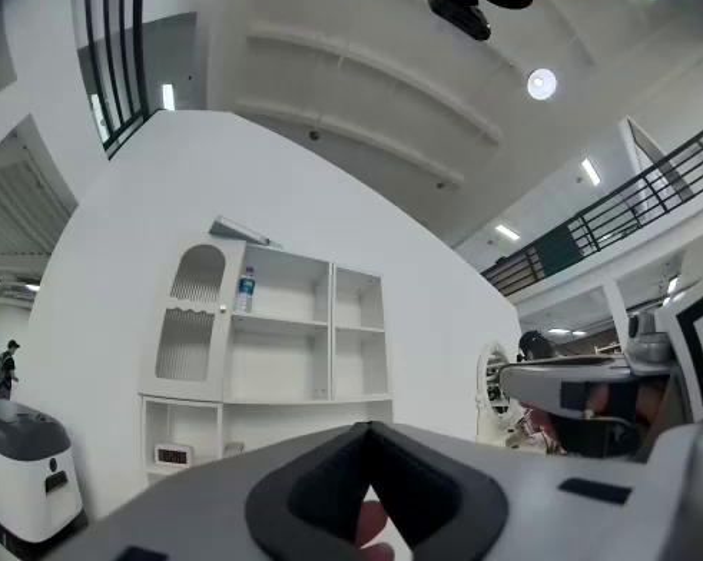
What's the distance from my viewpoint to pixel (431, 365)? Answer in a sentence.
It's 1.29 metres away.
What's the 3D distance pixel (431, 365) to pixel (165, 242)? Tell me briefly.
About 1.75 metres.
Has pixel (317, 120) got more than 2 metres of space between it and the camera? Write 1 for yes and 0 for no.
1
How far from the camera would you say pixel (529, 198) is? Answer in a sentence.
That's 3.43 metres.
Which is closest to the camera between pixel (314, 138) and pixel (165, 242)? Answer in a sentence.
It looks like pixel (165, 242) is nearer.
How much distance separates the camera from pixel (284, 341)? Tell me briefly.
Approximately 1.01 metres.
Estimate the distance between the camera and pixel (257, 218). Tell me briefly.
Looks like 1.28 metres.
